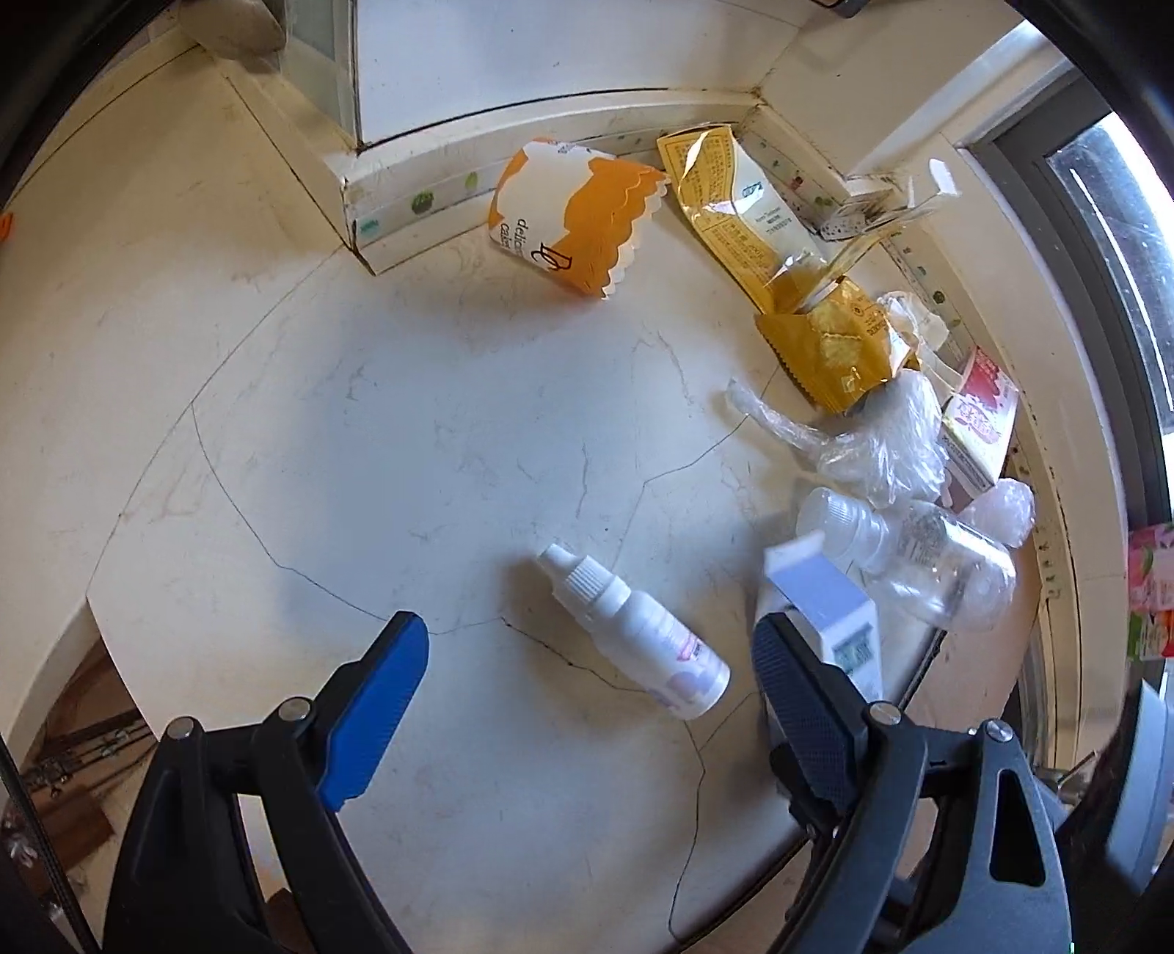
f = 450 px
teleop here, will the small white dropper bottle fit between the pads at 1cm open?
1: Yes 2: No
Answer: 2
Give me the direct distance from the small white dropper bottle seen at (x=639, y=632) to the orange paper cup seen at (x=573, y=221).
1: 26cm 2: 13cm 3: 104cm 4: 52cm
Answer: 2
